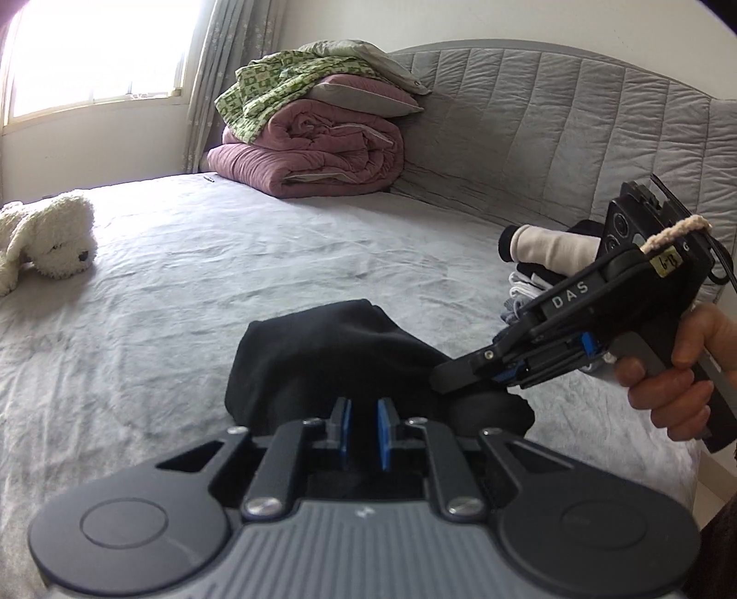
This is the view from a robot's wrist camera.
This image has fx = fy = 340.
Straight-line distance, the surface at (650, 360) to the surface at (119, 117): 268.8 cm.
The surface at (556, 390) lies at roughly 28.9 cm from the camera.
The surface at (616, 212) sits 17.8 cm from the camera.
Looking through the camera, the surface at (650, 360) is about 15.3 cm away.
The surface at (447, 179) lies at a distance from the surface at (203, 55) of about 194.1 cm.
Seen from the camera, the surface at (119, 117) lies at a depth of 155.2 cm.
Looking through the camera, the surface at (203, 55) is about 156.3 cm away.
Measured from the camera, the farther of the surface at (204, 448) and the surface at (447, 179) is the surface at (447, 179).
